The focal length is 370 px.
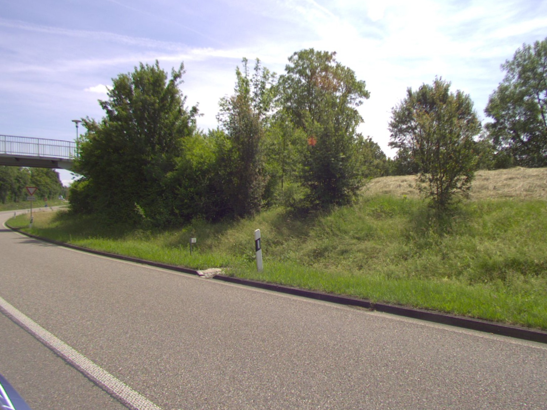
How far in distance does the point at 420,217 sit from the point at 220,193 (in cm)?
943

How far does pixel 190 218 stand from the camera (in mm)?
18815

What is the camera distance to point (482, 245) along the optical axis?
304 inches

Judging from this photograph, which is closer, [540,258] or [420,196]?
[540,258]

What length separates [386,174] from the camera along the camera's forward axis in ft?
61.0

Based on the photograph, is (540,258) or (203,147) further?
(203,147)

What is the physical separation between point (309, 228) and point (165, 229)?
897 cm

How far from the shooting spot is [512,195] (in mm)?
10210

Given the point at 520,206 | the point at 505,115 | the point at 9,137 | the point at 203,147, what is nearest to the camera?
the point at 520,206

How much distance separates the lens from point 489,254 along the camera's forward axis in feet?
23.9

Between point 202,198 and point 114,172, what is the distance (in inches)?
326

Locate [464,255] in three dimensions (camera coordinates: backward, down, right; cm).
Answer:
(-760, 102, 401)

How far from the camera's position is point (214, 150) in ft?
54.5

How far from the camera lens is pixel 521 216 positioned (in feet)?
28.6

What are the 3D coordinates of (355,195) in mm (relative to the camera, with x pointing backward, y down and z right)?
(-14554, -385, 3276)

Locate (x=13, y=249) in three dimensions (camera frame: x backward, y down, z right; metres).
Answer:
(-14.00, 1.59, -9.49)

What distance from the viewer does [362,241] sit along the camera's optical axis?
950 centimetres

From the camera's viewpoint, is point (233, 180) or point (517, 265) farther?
point (233, 180)

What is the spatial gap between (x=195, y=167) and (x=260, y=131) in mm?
4358

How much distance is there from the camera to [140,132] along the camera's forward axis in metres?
21.2

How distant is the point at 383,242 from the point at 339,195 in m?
4.11

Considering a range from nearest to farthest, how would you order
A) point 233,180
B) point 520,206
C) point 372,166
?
point 520,206, point 372,166, point 233,180

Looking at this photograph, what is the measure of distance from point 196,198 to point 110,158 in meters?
7.95
